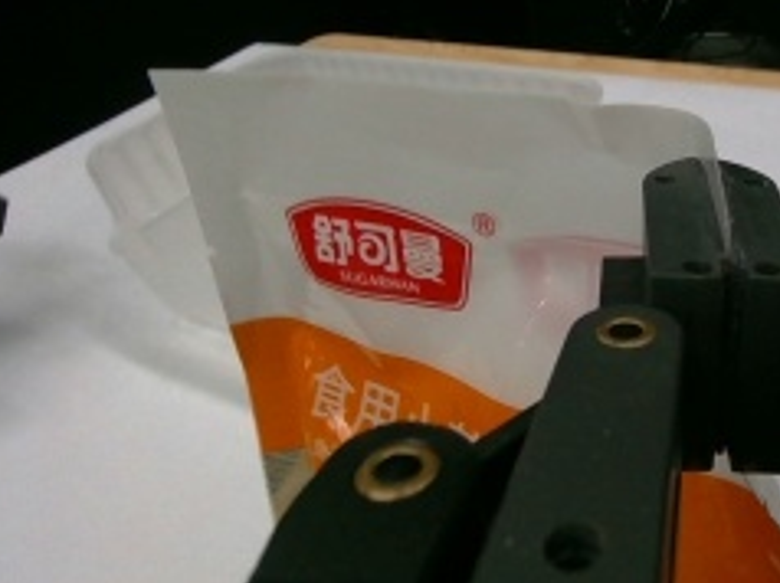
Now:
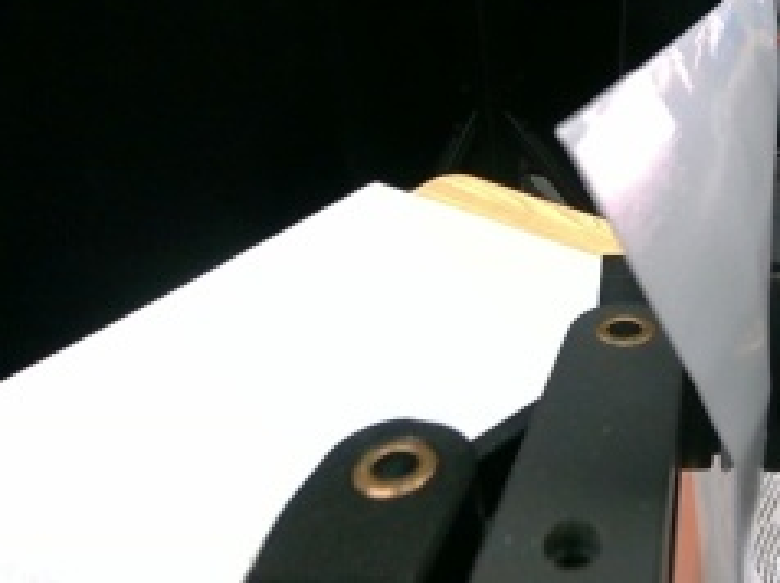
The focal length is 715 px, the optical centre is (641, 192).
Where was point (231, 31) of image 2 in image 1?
out of view
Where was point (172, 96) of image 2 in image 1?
[106, 39]
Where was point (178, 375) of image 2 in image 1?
hidden
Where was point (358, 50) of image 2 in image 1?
out of view
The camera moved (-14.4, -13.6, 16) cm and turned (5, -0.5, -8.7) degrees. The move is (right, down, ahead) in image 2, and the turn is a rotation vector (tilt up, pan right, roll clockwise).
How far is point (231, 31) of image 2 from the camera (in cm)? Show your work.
In image 1: out of view, so can't triangulate
Depth by eye ≈ 105.8 cm
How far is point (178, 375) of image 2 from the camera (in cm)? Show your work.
In image 1: hidden, so can't triangulate
Depth by eye ≈ 38.1 cm
